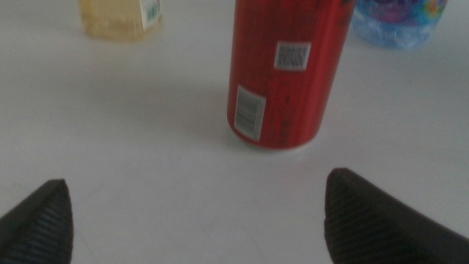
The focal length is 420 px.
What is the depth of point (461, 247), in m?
0.075
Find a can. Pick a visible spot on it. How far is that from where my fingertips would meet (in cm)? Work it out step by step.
Where the fingertips would meet: pixel (204, 200), depth ≈ 11.9 cm
Can: pixel (291, 42), depth ≈ 19.1 cm
Ahead = object depth - fingertip depth = 19.1 - 11.9 = 7.2 cm
Right of the fingertips ≈ 4.2 cm
Down from the fingertips ≈ -5.5 cm
Distance = sqrt(ahead^2 + right^2 + down^2) = sqrt(7.2^2 + 4.2^2 + (-5.5)^2) = 10.0 cm
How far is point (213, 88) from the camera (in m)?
0.297
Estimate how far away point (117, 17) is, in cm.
34.0
